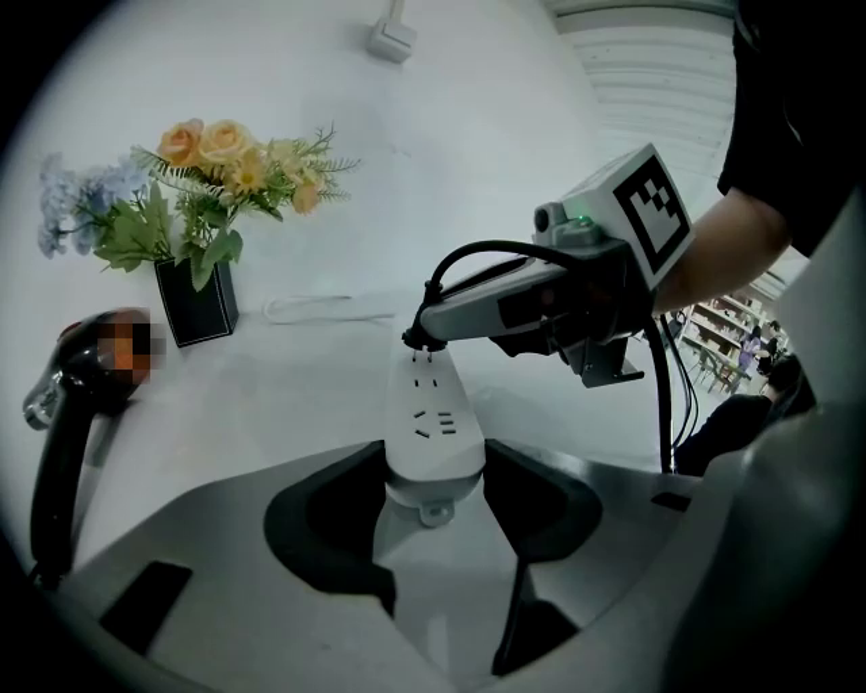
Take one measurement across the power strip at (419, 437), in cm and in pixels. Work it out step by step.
True span ~ 4.8 cm
Edges: (384, 437), (482, 437)
Span in pixels = 482 - 384 = 98 px
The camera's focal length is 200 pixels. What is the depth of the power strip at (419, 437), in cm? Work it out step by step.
Distance = focal length * true span / span in pixels = 200 * 4.8 / 98 = 9.8 cm
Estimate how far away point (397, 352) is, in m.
0.16
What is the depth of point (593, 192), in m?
0.08
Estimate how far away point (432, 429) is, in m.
0.10
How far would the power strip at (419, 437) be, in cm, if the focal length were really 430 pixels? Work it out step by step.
Distance = focal length * true span / span in pixels = 430 * 4.8 / 98 = 21.1 cm
